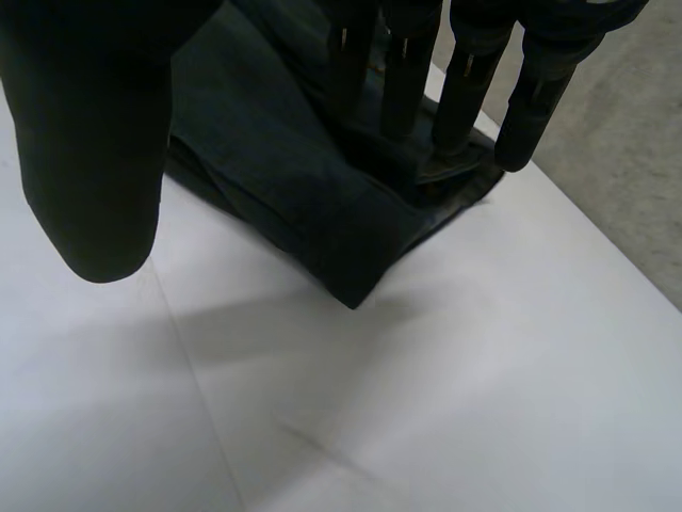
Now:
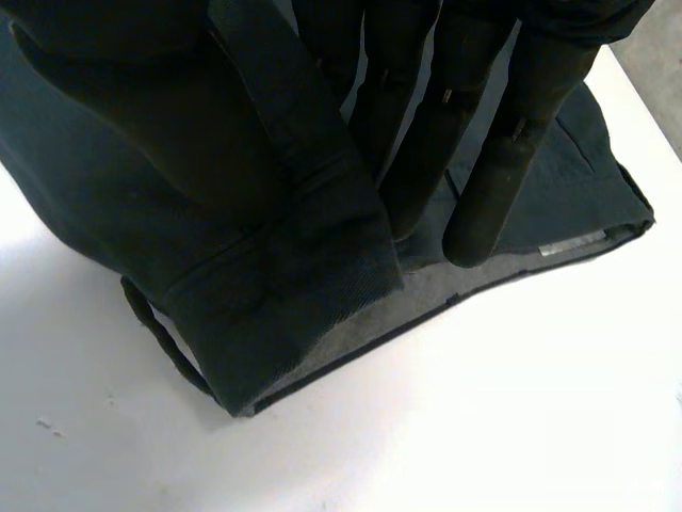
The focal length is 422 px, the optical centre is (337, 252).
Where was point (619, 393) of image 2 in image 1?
out of view
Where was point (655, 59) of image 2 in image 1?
[588, 175]
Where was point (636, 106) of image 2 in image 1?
[582, 224]
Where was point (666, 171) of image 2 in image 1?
[635, 296]
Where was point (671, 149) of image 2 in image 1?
[634, 268]
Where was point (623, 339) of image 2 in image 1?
out of view
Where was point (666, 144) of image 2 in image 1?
[627, 263]
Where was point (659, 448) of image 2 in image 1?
out of view
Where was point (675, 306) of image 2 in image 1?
out of view
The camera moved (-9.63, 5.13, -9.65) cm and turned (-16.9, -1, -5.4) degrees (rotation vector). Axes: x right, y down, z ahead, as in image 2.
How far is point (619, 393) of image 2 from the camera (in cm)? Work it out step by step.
Match in image 1: out of view, so can't triangulate
Depth by eye: about 26.6 cm
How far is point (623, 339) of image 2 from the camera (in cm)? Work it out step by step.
Match in image 1: out of view, so can't triangulate
Depth by eye: about 29.4 cm
